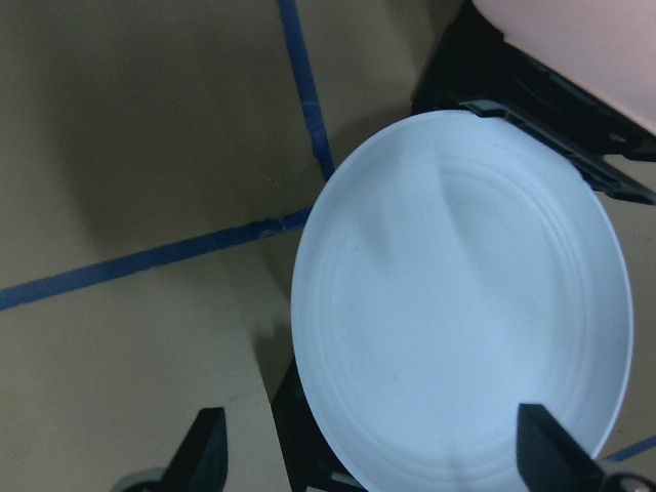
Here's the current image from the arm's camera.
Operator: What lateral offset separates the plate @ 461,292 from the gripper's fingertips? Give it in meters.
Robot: right: 0.061
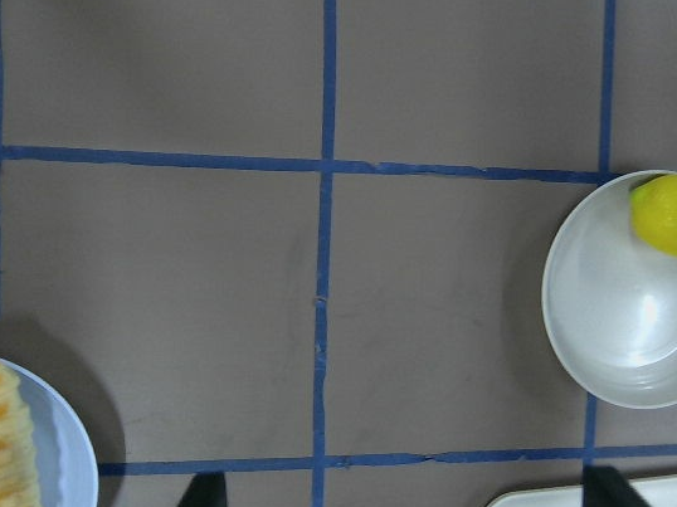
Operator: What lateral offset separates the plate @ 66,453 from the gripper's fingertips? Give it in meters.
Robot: left: 0.233
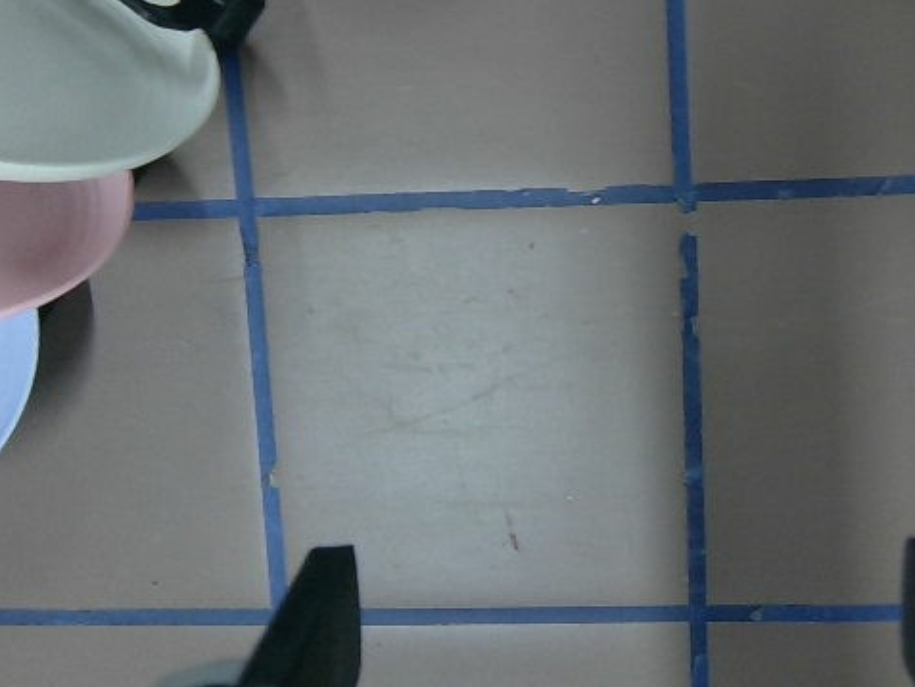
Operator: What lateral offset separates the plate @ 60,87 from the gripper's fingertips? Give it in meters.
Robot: left: 0.237
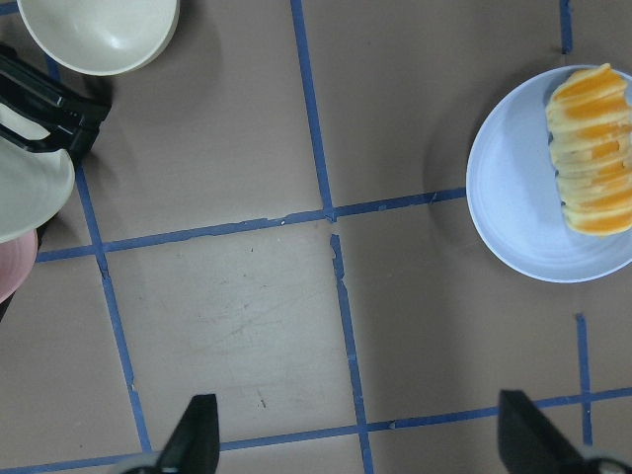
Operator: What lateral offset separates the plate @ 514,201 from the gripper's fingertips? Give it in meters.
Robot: right: 0.177
